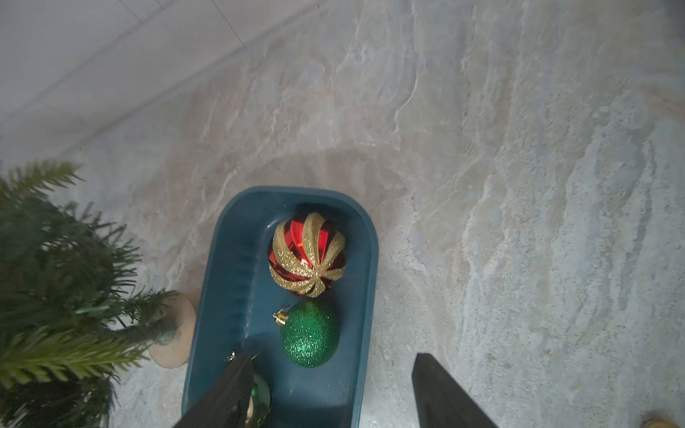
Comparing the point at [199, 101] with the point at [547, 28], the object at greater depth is the point at [199, 101].
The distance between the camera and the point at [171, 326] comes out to 264 mm.
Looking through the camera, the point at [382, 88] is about 283 mm away.
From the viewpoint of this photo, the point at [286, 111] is 322 mm away.
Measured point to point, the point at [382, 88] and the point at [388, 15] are 94 mm apart.
